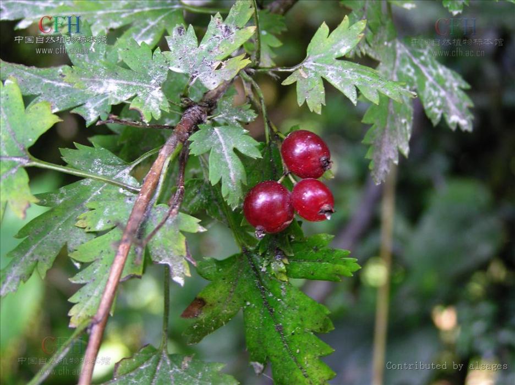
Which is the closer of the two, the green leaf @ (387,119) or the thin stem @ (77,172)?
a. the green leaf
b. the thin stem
b
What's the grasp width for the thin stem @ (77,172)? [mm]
1 millimetre
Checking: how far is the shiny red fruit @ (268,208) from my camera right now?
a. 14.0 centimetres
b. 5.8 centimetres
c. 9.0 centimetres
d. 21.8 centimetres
a
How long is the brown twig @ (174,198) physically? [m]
0.019 metres
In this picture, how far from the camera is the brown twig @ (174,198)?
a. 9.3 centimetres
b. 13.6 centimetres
b
